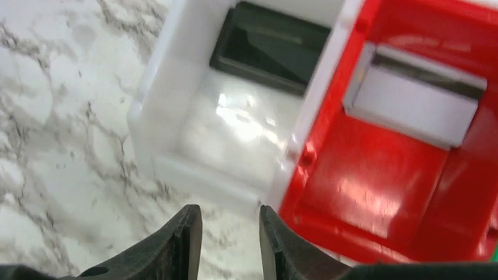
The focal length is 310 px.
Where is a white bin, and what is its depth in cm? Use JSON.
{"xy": [219, 127], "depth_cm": 28.2}
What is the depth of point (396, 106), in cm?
24.0
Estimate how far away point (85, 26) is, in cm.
31.0
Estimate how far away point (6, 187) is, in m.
0.321
